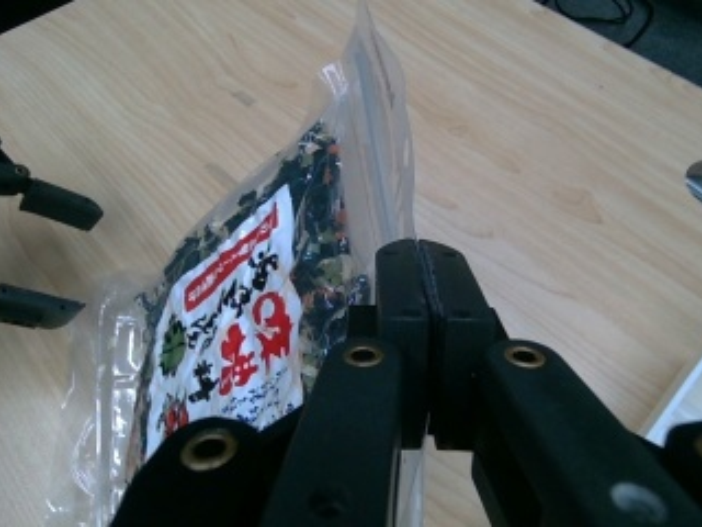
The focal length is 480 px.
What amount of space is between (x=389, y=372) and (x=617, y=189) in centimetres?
32.4

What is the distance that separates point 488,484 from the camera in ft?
0.243

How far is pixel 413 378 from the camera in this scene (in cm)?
8.3

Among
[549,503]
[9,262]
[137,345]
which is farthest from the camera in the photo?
[9,262]

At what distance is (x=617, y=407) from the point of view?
0.843ft

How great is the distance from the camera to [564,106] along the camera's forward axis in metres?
0.369

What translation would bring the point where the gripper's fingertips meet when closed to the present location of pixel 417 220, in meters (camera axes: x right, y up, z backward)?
(0.032, 0.036, -0.213)

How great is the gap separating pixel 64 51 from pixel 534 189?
1.376ft

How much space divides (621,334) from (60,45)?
0.511 meters

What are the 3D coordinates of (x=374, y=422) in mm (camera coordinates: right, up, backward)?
(3, -20, -60)

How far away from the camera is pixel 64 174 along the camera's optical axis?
36.4 cm

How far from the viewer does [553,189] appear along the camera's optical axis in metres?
0.330

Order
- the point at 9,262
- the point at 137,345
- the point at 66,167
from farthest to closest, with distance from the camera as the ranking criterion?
the point at 66,167
the point at 9,262
the point at 137,345

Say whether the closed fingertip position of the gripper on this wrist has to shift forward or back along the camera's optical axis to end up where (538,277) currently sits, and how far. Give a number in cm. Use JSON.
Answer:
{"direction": "forward", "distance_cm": 18.6}

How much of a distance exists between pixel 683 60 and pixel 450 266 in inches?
61.30

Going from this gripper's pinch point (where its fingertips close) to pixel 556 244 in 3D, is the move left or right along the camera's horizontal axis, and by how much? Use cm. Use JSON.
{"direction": "right", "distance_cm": 12.2}

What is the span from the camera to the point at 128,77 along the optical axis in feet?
1.352

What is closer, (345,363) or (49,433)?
(345,363)

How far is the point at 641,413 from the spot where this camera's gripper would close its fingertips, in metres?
0.218

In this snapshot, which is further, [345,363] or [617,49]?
[617,49]

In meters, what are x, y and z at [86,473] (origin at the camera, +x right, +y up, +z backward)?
(-0.140, -0.111, -0.259)

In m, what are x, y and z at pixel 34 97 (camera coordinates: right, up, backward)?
(-0.262, 0.138, -0.406)

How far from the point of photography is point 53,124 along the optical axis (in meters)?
0.390

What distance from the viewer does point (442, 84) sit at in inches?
15.28

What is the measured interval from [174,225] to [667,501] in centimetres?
33.1

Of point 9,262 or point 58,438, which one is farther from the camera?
point 9,262

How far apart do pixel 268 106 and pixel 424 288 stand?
0.331 metres
